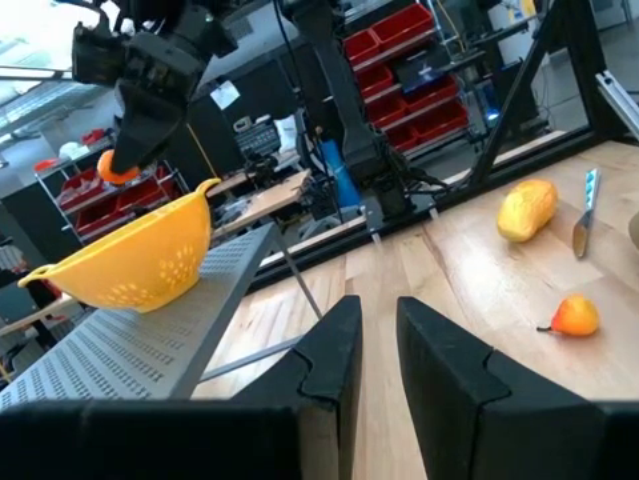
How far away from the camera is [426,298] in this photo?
503 mm

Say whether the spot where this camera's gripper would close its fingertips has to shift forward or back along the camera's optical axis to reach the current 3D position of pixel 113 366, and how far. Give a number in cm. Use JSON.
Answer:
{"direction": "forward", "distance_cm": 19.9}

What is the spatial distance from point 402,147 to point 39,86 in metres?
3.759

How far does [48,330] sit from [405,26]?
4045 millimetres

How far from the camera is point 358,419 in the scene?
14.48 inches

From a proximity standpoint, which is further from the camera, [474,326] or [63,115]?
[63,115]

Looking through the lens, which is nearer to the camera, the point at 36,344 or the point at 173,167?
the point at 36,344

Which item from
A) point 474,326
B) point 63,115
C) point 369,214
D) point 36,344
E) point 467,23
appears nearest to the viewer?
point 474,326

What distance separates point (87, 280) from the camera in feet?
1.128

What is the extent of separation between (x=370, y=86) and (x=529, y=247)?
433.4 cm

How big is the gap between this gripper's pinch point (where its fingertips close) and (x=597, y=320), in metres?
0.298

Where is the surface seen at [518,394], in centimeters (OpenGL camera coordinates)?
(2.8, -2.2, -5.8)

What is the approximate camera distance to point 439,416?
7.4 cm

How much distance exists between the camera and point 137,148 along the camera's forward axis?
406mm

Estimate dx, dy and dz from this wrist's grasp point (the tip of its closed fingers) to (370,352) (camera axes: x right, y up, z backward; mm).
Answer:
(39, -99, -346)

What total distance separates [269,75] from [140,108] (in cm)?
465.8

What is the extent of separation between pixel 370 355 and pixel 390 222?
349 millimetres

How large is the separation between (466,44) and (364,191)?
3888mm

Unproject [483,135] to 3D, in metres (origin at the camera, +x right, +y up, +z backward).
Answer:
(1.648, 1.047, -4.232)

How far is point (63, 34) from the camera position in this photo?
161.10 inches

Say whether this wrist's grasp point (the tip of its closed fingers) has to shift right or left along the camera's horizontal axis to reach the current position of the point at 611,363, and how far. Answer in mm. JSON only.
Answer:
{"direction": "right", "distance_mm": 195}

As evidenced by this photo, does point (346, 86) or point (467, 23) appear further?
point (467, 23)

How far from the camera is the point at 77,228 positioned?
16.860ft

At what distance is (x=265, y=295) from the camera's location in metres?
0.783

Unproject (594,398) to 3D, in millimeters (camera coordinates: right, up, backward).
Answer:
(186, -107, -279)

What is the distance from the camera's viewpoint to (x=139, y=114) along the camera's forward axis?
1.310 feet

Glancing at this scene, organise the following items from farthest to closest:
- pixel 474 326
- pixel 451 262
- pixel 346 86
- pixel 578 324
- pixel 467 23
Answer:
1. pixel 467 23
2. pixel 346 86
3. pixel 451 262
4. pixel 474 326
5. pixel 578 324
